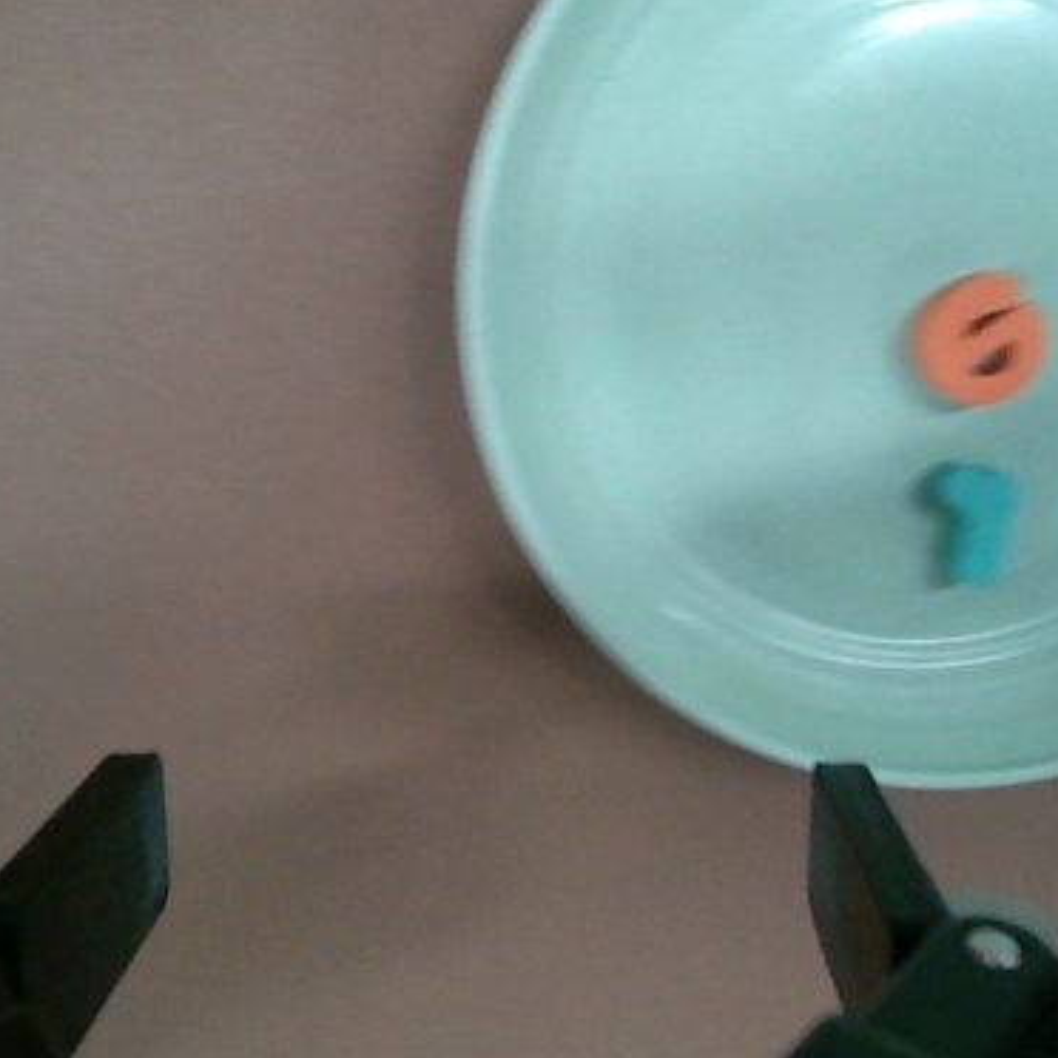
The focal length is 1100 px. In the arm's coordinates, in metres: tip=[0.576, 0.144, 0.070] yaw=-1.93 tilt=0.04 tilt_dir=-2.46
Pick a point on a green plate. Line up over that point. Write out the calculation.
Green plate: at (1039, 4)
Going straight down, the gripper lands at: (505, 615)
Gap right in the picture ≈ 0.109 m
Gap up in the picture ≈ 0.125 m
Picture right, in the arm's axes = (cos(yaw), sin(yaw)) = (cos(-1.93), sin(-1.93)) = (-0.352, -0.936)
Picture up, in the arm's axes = (-sin(yaw), cos(yaw)) = (0.936, -0.352)
Move = gap right * picture right + gap up * picture up = 0.109 * (-0.352, -0.936) + 0.125 * (0.936, -0.352) = (0.079, -0.146) m
Target = tip + move = (0.576, 0.144) + (0.079, -0.146) = (0.655, -0.002) m
Length of the move = sqrt(0.079^2 + (-0.146)^2) = 0.166 m
Lined up already (within 0.02 m)? 0.166 >= 0.02, so no
